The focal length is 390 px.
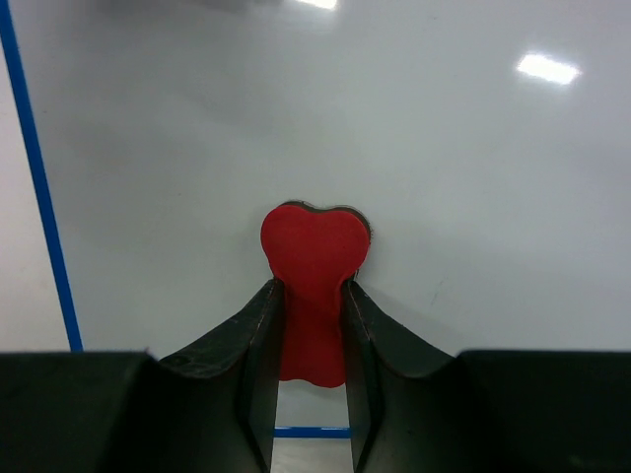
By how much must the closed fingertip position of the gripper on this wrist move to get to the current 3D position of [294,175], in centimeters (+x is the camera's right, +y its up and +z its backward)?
(-0.5, 4.2, -0.4)

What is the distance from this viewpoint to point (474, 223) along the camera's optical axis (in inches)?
6.13

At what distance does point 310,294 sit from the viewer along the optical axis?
0.453ft

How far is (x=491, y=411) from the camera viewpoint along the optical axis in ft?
0.102

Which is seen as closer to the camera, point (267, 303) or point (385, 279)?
point (267, 303)

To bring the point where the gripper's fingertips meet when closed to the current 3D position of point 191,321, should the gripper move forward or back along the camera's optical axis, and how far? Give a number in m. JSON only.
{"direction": "forward", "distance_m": 0.019}

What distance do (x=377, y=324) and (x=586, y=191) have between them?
114mm

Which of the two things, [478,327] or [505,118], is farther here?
[478,327]

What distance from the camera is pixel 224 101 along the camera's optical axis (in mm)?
148

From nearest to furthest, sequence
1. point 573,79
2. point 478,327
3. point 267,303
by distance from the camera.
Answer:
point 267,303 < point 573,79 < point 478,327

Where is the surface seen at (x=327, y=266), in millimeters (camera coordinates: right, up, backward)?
(5, -11, -135)

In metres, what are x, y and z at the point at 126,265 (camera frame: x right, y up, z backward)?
(-0.079, -0.013, -0.164)

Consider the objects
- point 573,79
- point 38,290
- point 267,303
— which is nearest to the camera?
point 267,303

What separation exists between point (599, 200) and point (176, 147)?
0.169 meters

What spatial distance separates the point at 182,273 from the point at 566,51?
0.171 m

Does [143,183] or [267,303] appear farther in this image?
[143,183]

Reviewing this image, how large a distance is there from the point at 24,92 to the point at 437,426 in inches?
7.30

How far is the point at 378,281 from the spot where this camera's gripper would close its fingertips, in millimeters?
33

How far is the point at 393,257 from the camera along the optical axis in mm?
160

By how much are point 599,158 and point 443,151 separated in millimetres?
61

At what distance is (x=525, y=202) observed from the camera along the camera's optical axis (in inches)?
6.04

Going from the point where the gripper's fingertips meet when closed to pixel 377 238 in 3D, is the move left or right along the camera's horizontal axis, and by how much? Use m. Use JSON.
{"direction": "right", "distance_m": 0.029}

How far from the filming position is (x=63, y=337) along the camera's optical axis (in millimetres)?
230

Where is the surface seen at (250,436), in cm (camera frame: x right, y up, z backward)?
(-1.2, -3.8, -7.3)

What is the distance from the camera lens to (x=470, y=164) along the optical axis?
0.150 meters

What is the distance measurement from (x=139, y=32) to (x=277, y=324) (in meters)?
0.119

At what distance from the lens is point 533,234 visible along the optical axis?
6.15 inches
